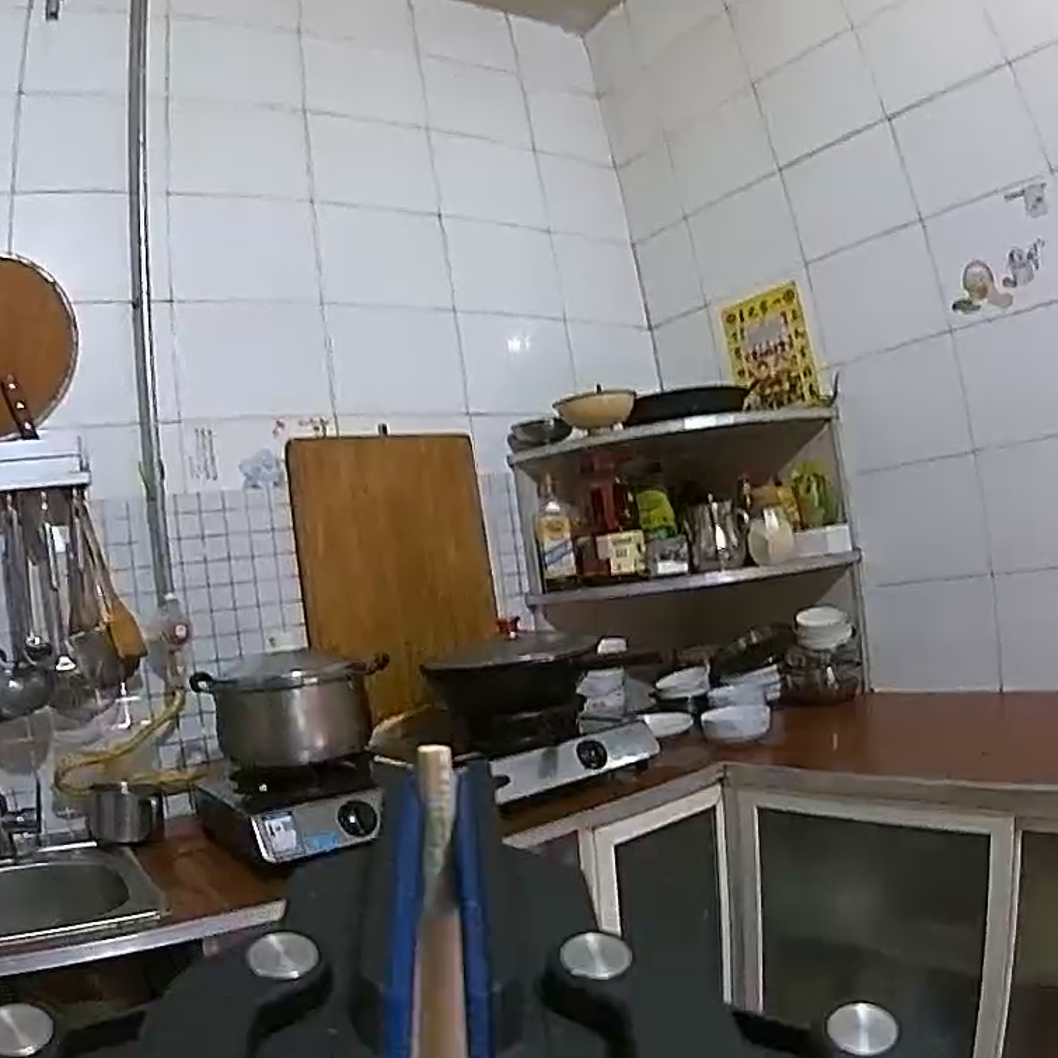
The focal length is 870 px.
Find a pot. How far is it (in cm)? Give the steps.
Location: (292, 708)
Opposite edges: (285, 651), (308, 765)
Size in the image = sqrt((308 - 285)**2 + (765 - 651)**2) = 116 px
Actual size ~ 17.5 cm
Depth = focal length * actual size / size in the image = 870 * 17.5 / 116 = 131.2 cm
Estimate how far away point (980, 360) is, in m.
1.444
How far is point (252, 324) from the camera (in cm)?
170.3
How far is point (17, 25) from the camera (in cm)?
147.1
